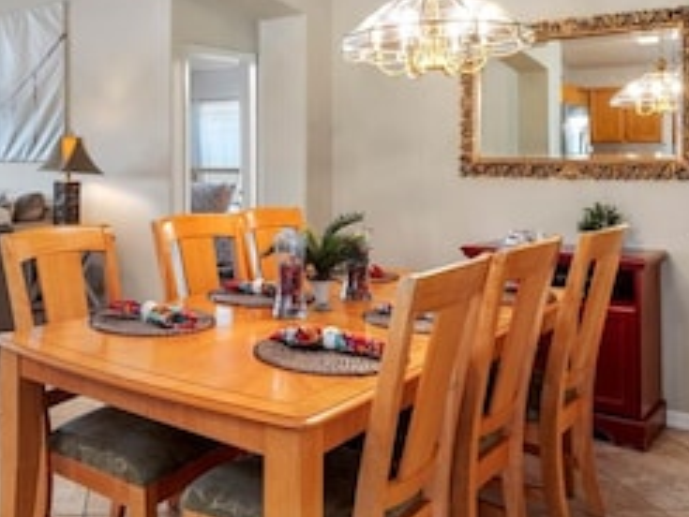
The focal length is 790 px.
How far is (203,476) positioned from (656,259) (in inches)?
98.8

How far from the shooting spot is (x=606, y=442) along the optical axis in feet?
12.2

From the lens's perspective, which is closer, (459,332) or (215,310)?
(459,332)

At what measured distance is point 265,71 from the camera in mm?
4633

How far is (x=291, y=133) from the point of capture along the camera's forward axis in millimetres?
4593

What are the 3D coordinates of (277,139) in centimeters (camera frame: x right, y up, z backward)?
(-42, 71, -465)

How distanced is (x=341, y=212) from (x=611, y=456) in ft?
6.12

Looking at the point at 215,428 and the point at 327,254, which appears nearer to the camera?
the point at 215,428

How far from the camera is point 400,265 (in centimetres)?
449

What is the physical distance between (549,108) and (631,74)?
37cm

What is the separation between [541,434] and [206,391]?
132cm

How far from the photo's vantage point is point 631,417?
11.9 ft

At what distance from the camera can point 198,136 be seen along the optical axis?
979 centimetres

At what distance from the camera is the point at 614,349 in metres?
3.62

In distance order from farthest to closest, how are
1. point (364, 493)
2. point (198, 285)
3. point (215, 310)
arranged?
1. point (198, 285)
2. point (215, 310)
3. point (364, 493)

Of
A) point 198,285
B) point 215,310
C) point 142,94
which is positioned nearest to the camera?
point 215,310

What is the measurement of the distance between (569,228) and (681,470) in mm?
1123

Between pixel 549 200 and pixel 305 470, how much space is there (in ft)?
9.10

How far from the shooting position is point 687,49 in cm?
370

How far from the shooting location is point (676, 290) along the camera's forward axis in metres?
3.89

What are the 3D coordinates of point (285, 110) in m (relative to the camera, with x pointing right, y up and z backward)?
(-0.37, 0.87, -4.61)

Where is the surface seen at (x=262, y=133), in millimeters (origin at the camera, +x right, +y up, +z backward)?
(-511, 760, -4715)
